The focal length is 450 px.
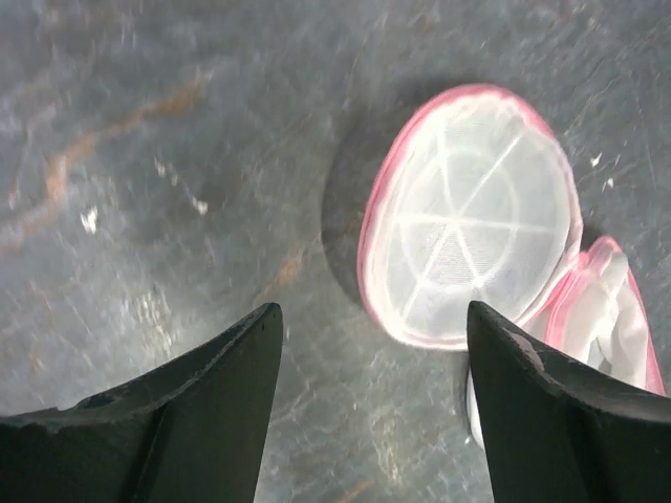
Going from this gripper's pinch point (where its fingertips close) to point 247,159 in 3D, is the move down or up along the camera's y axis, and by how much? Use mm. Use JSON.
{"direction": "up", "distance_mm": 65}

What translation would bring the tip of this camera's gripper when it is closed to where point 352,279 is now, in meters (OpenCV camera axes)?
(-0.002, -0.003, 0.120)

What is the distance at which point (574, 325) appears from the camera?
0.275 metres

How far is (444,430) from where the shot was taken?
1.064ft

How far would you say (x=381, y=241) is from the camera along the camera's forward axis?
9.27 inches

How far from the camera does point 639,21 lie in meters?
0.290

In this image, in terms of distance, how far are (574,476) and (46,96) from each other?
22.7 cm

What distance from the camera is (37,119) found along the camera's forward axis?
200 mm

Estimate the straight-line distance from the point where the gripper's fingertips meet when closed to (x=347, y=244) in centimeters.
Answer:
11.5

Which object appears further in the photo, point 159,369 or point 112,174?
point 112,174

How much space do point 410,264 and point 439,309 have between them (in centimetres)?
3.7

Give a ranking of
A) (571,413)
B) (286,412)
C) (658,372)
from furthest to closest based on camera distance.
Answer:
(658,372), (286,412), (571,413)

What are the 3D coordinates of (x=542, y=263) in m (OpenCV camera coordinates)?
(0.136, 0.008, 0.284)

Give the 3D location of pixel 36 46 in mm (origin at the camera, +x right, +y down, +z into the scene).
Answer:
(-120, -83, 194)

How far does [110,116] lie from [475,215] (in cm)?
20.4

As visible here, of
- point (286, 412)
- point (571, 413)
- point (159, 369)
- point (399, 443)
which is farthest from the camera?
point (399, 443)

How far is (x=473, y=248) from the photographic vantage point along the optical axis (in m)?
0.286

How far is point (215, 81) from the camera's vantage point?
0.713ft

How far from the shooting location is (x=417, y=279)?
27.3 cm

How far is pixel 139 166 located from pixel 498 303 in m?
0.223

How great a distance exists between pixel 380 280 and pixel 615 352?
224 mm

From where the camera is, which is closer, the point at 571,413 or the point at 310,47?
the point at 571,413

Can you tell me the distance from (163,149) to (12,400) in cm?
13.7

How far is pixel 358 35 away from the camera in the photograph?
233 mm

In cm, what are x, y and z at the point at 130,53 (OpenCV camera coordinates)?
(-8.8, -8.6, 20.4)

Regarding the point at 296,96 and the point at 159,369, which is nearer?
the point at 159,369

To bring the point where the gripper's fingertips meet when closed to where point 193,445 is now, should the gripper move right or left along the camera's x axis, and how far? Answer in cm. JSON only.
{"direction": "left", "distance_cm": 3.6}
